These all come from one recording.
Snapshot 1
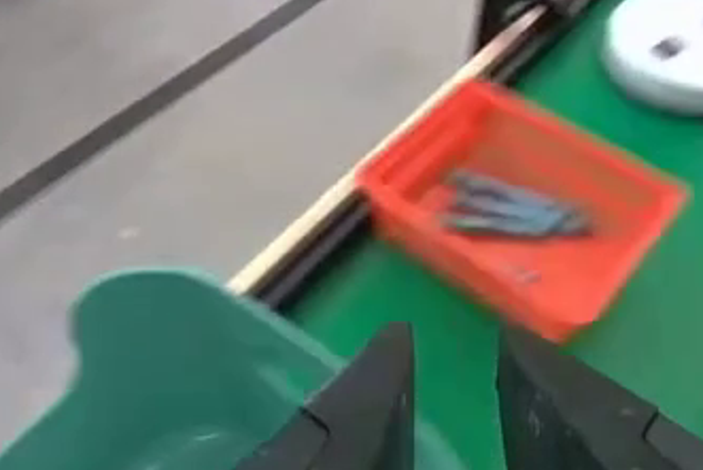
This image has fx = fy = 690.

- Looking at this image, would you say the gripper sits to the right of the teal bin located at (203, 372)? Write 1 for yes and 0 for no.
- 1
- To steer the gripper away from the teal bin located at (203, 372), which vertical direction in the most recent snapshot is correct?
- Up.
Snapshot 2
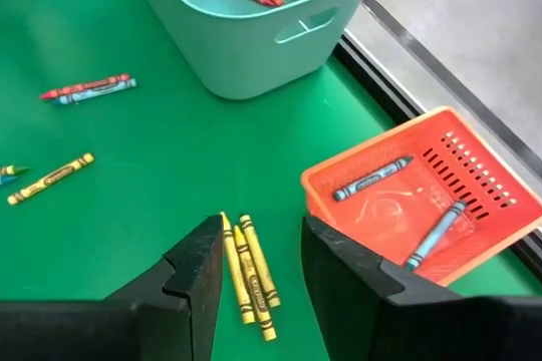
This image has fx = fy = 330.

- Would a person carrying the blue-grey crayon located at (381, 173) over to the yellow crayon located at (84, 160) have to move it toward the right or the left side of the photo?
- Left.
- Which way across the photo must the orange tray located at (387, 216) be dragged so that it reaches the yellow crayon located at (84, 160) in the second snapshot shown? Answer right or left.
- Left.
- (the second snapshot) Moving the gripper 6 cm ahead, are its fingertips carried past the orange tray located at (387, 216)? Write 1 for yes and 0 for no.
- 0
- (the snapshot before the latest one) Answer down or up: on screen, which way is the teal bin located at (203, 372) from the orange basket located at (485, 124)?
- Down.
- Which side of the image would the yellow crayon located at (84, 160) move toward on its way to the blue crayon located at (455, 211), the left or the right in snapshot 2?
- Right.
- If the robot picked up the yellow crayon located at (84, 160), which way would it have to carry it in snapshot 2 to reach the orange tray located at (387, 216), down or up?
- Down.
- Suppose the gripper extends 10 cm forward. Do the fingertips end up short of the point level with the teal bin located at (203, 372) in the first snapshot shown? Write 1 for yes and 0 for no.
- 1
